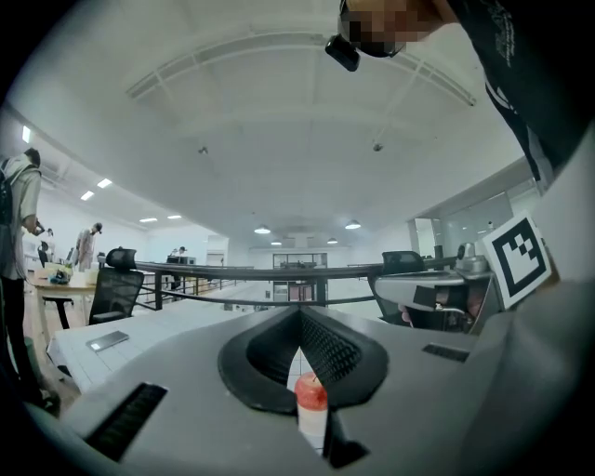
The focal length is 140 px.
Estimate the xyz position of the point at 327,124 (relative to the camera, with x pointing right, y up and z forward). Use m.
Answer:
(0.537, 2.103, 2.189)

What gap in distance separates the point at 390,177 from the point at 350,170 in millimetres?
1225

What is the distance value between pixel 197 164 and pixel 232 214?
223.0 cm

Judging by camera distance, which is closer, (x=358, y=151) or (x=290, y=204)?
(x=358, y=151)

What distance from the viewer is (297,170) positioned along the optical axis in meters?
3.442

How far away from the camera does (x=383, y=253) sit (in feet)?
2.796

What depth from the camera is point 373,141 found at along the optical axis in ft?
8.065

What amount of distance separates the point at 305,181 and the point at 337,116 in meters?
2.014

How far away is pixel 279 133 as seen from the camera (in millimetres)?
2389

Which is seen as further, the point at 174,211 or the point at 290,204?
the point at 290,204

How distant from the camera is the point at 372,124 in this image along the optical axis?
6.782 ft

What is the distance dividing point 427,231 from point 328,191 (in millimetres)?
3523

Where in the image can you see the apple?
[311, 391]

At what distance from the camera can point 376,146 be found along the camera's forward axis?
1927 mm

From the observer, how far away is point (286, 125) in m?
2.233

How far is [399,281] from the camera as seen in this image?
138mm

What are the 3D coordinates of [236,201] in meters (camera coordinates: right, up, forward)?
(-2.196, 1.216, 4.596)
